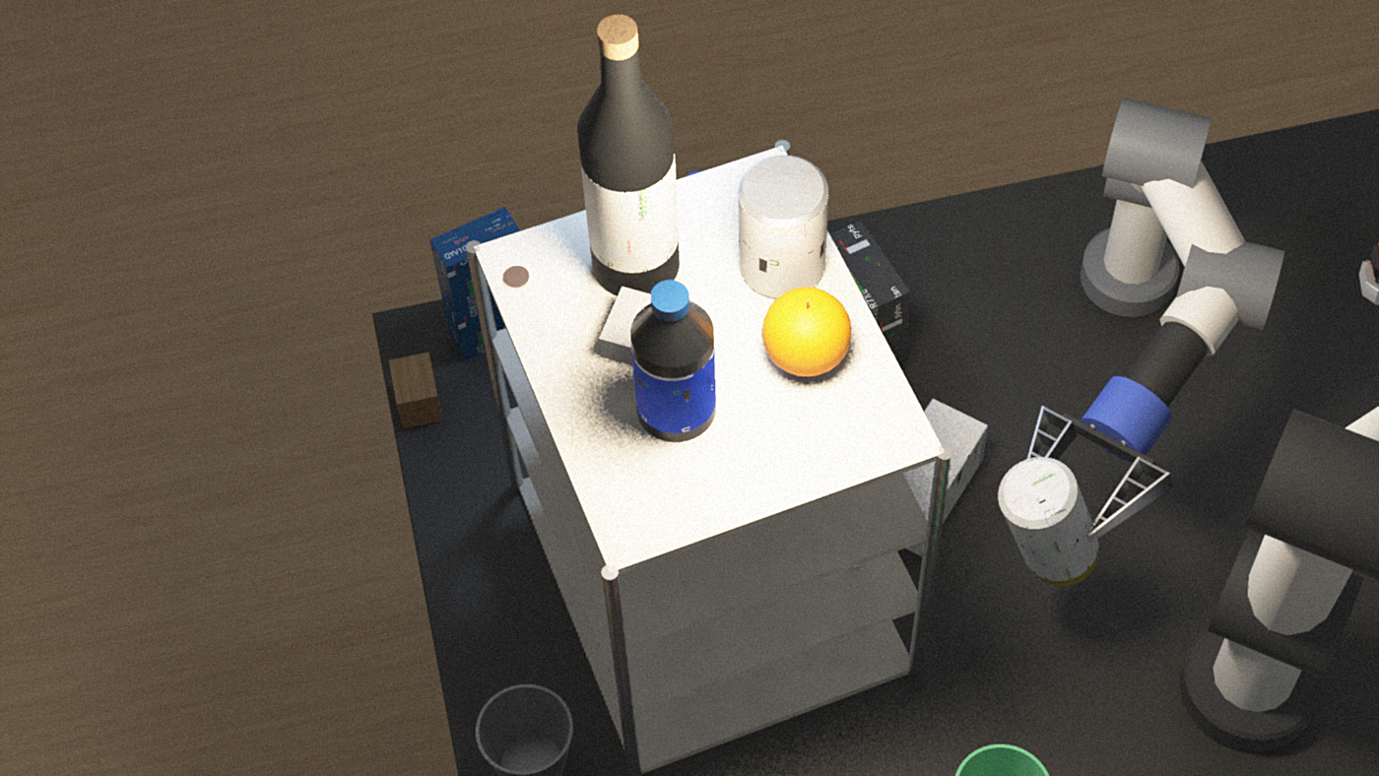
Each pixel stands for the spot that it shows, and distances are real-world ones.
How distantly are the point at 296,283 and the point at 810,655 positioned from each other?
1670 mm

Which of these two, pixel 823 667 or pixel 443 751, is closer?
pixel 823 667

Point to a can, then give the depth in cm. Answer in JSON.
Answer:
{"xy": [782, 225], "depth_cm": 180.2}

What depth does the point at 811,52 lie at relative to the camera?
12.539 ft

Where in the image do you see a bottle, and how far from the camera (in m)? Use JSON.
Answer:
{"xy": [674, 364], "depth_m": 1.723}

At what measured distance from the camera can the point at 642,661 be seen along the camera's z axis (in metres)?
2.015

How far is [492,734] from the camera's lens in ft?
6.861

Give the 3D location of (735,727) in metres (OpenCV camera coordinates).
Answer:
(0.044, 0.325, 2.125)

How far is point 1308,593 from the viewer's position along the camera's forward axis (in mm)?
1817

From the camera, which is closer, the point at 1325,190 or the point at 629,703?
the point at 629,703

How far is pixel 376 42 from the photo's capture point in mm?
3860

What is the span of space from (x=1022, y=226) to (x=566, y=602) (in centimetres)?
67.1

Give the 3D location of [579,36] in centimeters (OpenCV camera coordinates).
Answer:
(-19.1, -60.9, 385.5)

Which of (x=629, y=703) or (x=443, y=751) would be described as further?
(x=443, y=751)

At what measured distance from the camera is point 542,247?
1.928 m

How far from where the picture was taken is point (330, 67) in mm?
3833

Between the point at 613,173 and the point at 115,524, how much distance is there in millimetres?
1840

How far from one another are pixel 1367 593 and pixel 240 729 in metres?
1.663

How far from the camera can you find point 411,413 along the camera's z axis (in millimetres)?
2304
